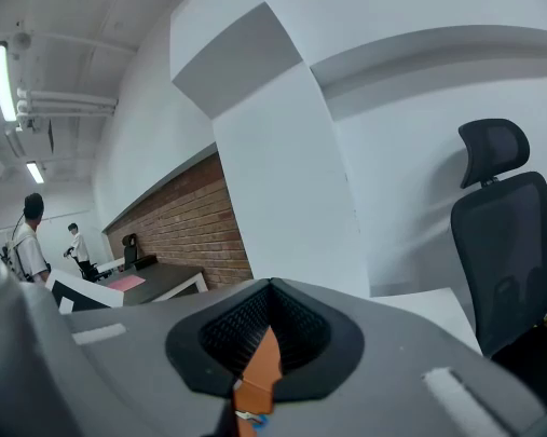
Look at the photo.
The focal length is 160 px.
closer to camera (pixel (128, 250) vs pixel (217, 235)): pixel (217, 235)
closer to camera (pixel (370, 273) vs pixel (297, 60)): pixel (297, 60)
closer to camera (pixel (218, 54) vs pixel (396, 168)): pixel (218, 54)
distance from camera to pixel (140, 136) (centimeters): 97.0
